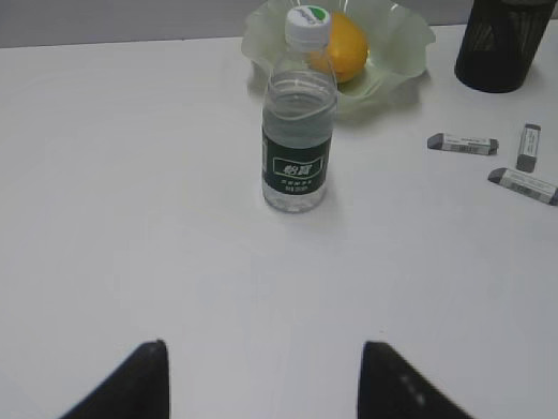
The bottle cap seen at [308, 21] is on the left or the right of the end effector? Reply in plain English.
The bottle cap seen at [308, 21]? right.
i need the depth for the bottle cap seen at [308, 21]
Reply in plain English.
Approximately 36.3 cm.
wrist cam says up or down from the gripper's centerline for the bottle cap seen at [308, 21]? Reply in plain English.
It's up.
